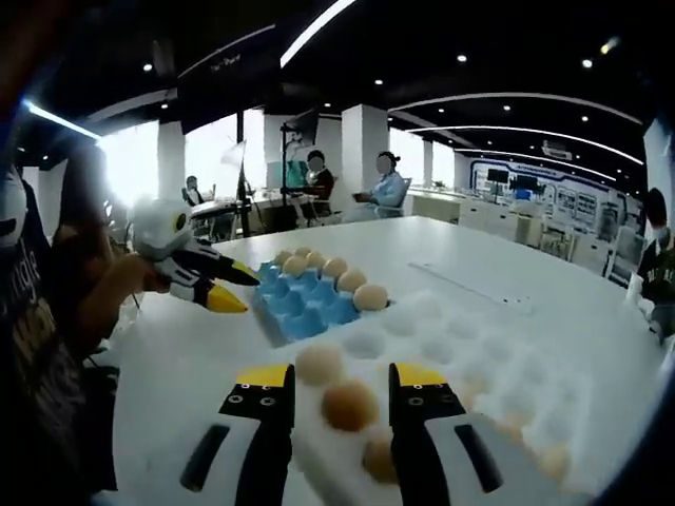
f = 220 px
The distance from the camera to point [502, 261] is 50.4 cm.
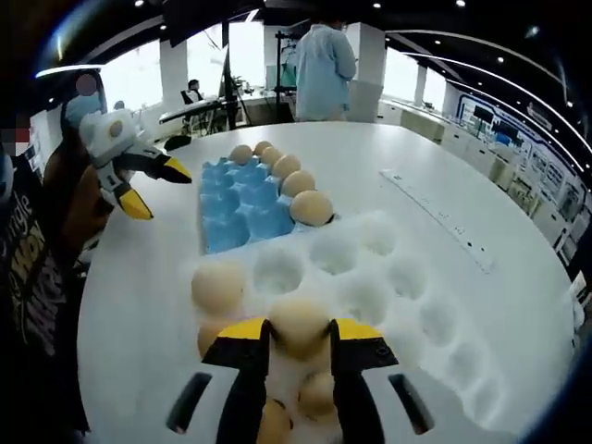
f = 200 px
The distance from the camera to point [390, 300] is 13.9 cm.
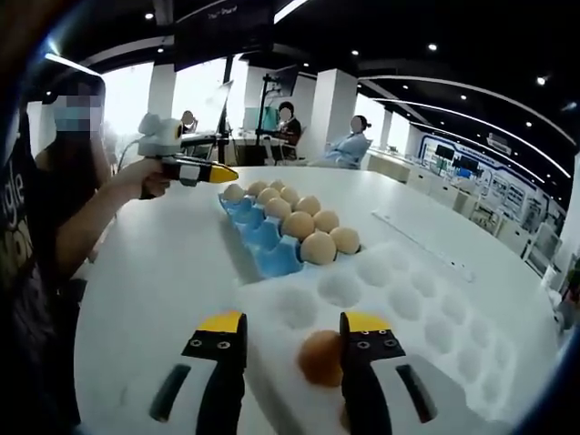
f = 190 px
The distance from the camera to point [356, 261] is 21.2 cm.
